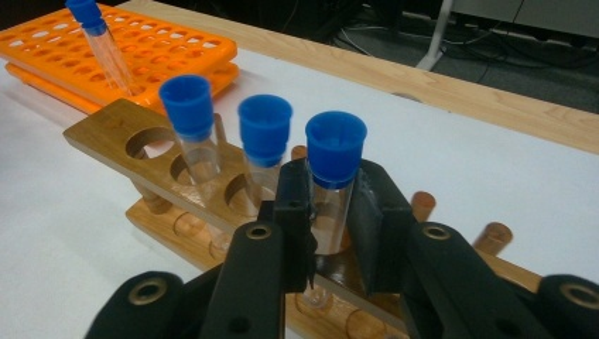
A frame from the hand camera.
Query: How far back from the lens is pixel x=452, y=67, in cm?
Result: ~153.1cm
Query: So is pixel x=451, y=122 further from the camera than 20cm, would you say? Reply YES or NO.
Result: YES
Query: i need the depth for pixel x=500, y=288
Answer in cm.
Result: ~5.2cm
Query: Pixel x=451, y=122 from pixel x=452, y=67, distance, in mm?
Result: ~1481mm
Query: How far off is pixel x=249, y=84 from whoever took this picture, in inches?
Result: ~13.0in
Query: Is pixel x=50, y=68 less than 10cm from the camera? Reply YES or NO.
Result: NO
